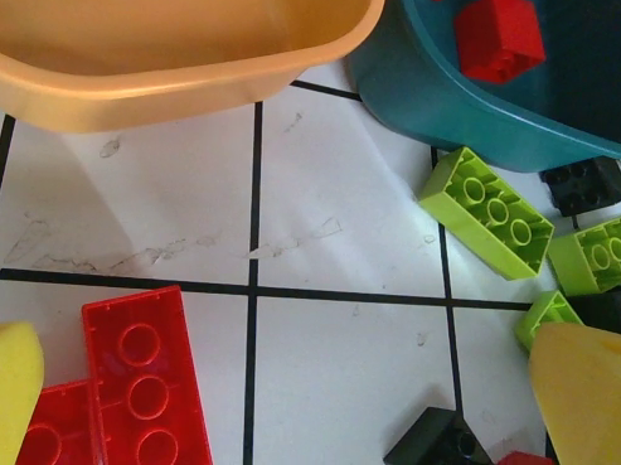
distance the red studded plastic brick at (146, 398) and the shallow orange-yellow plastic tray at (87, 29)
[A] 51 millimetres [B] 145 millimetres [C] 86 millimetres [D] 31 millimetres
B

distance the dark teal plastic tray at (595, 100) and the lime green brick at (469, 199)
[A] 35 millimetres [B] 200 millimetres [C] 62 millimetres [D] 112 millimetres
D

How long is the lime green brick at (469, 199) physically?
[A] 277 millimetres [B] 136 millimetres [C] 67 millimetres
C

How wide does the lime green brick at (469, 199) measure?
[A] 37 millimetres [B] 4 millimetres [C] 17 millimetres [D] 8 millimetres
A

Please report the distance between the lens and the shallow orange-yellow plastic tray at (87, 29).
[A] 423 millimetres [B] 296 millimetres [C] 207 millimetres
C

